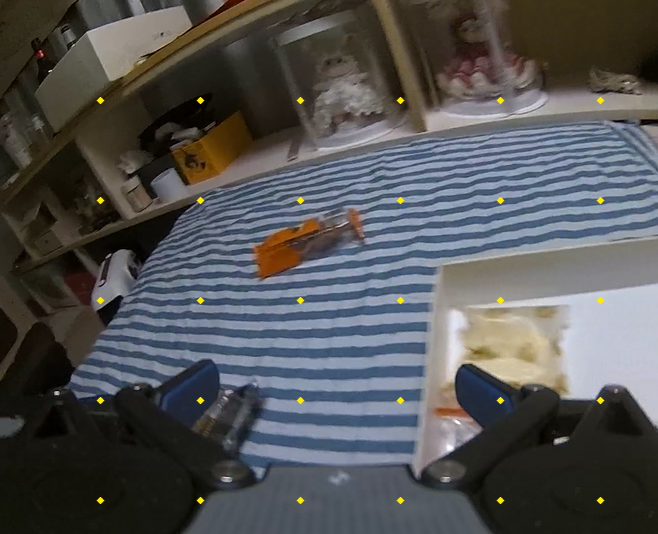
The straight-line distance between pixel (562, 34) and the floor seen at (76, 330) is 1.674 m.
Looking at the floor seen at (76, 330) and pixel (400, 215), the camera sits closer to pixel (400, 215).
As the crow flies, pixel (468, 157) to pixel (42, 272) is 1.590 m.
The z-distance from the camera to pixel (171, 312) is 0.435 m.
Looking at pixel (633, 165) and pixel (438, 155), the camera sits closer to pixel (633, 165).
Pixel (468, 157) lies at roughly 0.453 m from the camera.
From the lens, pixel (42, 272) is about 1.199 m away.
